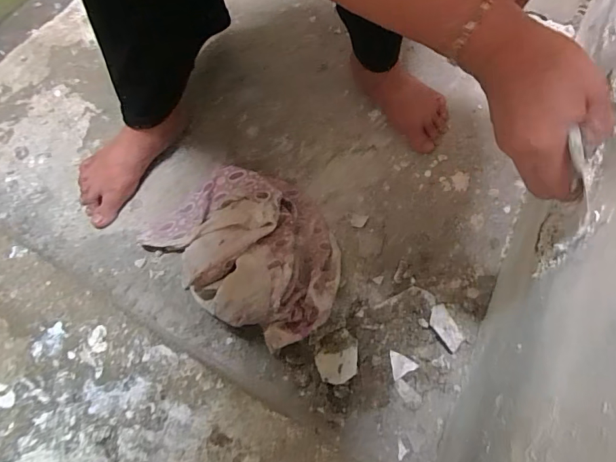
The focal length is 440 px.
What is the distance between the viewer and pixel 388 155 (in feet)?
2.202

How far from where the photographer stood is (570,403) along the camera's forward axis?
0.222 metres

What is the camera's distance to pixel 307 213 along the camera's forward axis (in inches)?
25.35

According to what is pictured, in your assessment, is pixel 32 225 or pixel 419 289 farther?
pixel 32 225

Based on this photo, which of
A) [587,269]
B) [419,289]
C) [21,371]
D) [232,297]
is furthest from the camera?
[419,289]

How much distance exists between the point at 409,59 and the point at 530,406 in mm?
611

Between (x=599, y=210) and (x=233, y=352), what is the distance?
43.7 cm

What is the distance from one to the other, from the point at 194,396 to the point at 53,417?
97 millimetres

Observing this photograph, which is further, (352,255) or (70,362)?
(352,255)

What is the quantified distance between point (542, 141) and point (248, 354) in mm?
430

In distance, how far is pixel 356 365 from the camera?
0.547 meters

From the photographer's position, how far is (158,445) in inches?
13.00

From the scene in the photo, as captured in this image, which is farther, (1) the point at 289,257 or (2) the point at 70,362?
(1) the point at 289,257

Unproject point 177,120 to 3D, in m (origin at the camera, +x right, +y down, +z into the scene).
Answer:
(-0.209, -0.183, 0.716)

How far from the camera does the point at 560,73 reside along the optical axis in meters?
0.256

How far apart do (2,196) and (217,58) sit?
393 mm

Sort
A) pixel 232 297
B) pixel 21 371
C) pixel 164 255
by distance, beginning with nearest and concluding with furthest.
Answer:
pixel 21 371 → pixel 232 297 → pixel 164 255

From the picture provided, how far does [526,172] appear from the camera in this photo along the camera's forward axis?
0.966ft

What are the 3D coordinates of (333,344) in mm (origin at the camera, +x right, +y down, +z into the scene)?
(36, 137, 565)

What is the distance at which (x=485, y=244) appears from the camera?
23.62 inches

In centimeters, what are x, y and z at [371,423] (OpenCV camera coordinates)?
(7.7, 21.7, 52.9)

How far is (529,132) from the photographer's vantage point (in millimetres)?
273

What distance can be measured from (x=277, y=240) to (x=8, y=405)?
11.72 inches
